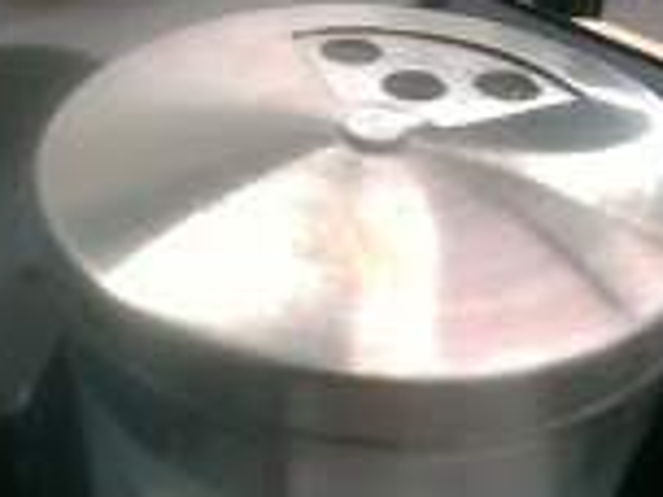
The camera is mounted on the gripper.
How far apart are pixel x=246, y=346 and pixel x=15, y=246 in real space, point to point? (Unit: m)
About 0.18 m.
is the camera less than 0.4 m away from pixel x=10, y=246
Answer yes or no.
Yes.
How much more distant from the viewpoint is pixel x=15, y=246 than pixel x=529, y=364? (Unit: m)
About 0.17 m.
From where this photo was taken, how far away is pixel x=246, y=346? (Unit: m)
About 0.05 m.
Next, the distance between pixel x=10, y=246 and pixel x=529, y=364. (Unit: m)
About 0.19 m.
